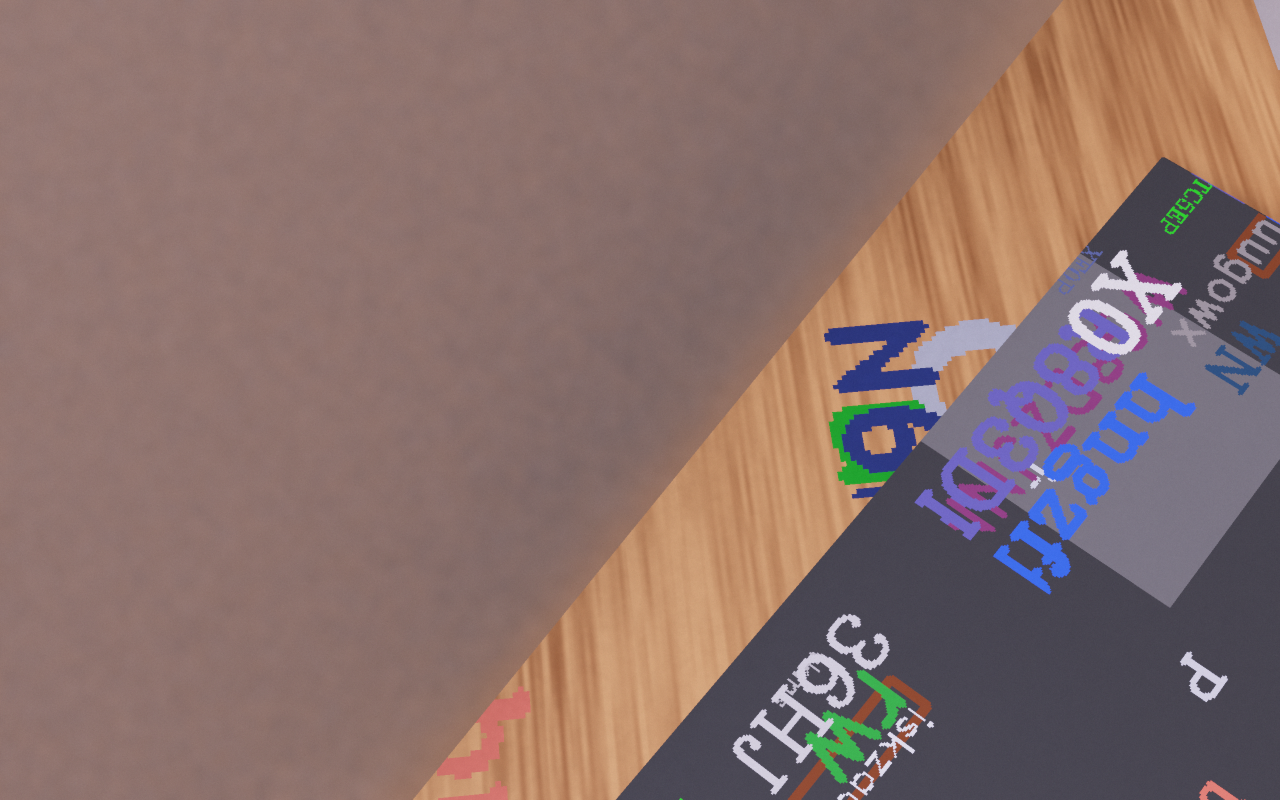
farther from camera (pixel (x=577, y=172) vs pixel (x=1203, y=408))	Pixel (x=1203, y=408)
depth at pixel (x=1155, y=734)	23.2 centimeters
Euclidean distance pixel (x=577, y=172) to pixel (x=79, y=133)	7.4 centimeters
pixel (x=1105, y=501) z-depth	24.9 centimeters
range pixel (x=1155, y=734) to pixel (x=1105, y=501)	3.3 centimeters
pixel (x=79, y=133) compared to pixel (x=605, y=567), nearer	Pixel (x=79, y=133)
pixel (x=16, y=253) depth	11.9 centimeters
